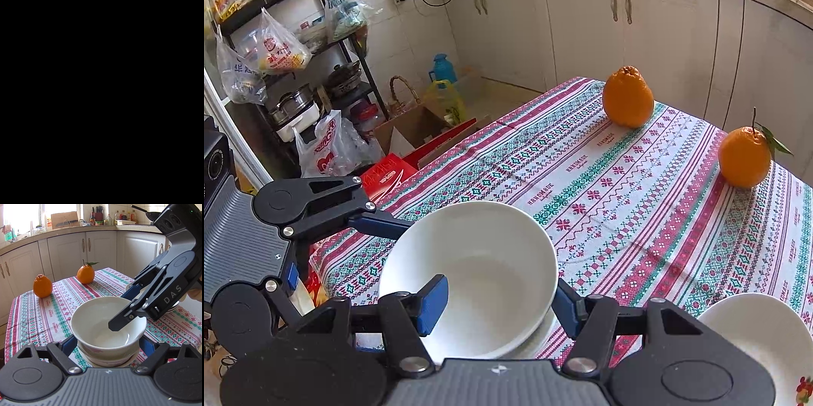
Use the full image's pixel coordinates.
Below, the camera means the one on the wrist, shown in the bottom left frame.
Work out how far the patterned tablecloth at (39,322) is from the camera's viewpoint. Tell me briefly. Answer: The depth of the patterned tablecloth at (39,322) is 317 millimetres.
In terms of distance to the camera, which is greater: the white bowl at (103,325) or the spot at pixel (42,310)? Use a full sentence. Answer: Checking the white bowl at (103,325) against the spot at pixel (42,310), the farther from the camera turns out to be the spot at pixel (42,310).
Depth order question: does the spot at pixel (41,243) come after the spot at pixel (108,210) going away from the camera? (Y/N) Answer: N
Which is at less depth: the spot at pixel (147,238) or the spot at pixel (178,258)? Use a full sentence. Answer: The spot at pixel (147,238) and the spot at pixel (178,258) differ in depth, and the closer of them is the spot at pixel (178,258).
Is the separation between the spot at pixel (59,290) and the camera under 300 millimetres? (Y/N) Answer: N
